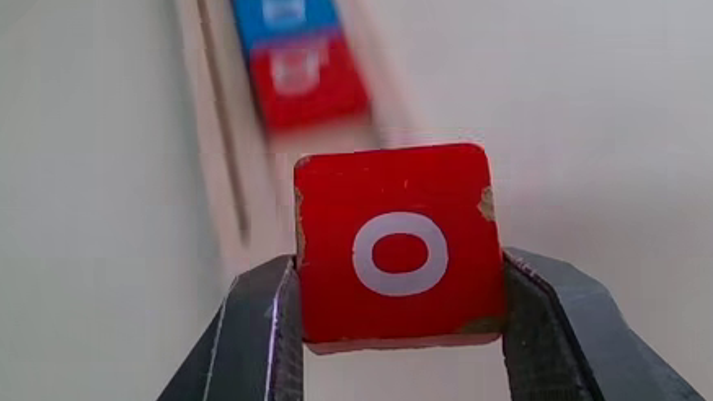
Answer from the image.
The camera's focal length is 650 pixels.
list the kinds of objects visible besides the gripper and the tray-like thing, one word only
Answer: Blocks
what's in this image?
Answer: A gripper holds a red block marked with a white O above a pale surface, with a blurry light-colored tray holding a blue block and another red block behind it.
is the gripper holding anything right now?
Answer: Yes, it's holding a red block with a white O on it.
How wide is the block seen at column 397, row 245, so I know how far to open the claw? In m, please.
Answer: 0.030
